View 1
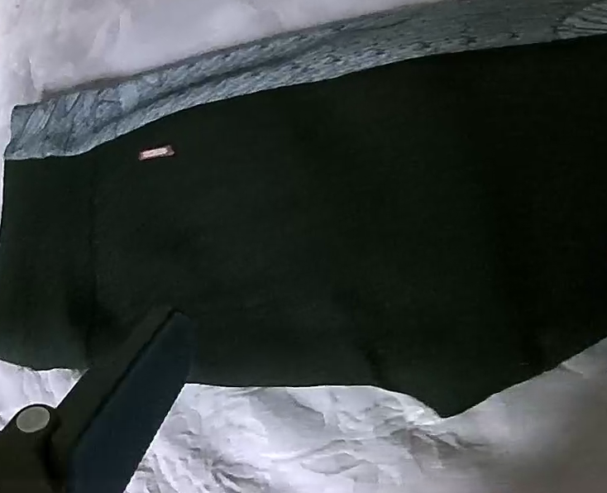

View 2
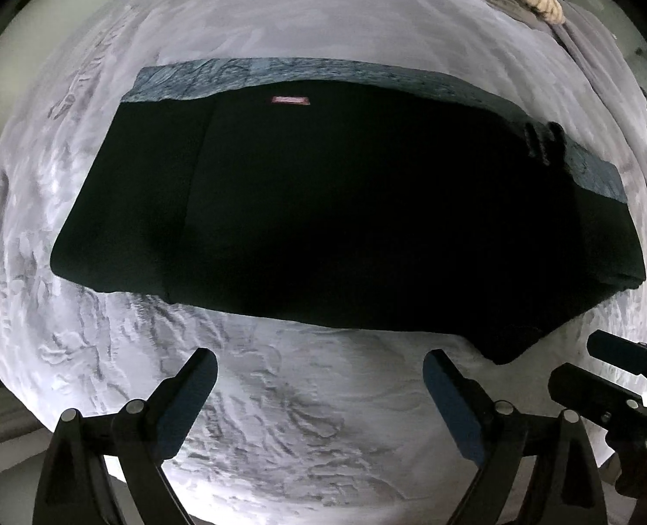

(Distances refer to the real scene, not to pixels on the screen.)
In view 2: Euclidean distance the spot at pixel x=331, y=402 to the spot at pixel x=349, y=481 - 0.080 m
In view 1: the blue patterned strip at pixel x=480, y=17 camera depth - 0.251 m
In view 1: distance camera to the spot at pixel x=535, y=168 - 0.235 m
